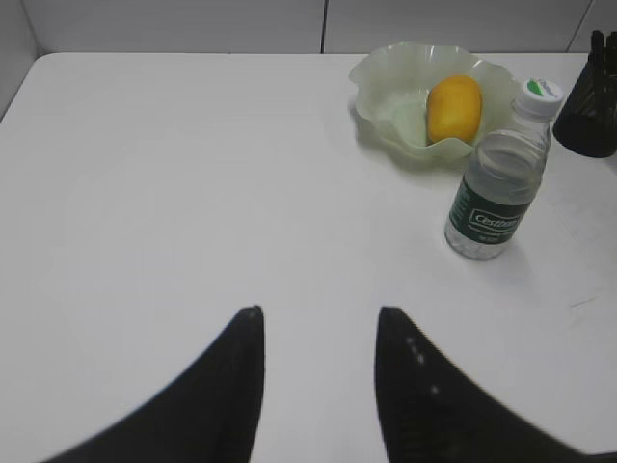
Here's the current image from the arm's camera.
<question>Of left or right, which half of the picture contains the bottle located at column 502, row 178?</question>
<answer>right</answer>
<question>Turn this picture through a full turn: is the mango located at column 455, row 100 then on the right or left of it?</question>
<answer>right</answer>
